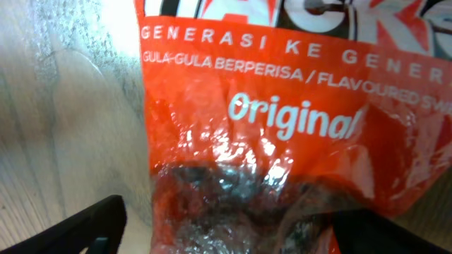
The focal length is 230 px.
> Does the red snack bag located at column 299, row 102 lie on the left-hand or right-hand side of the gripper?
right
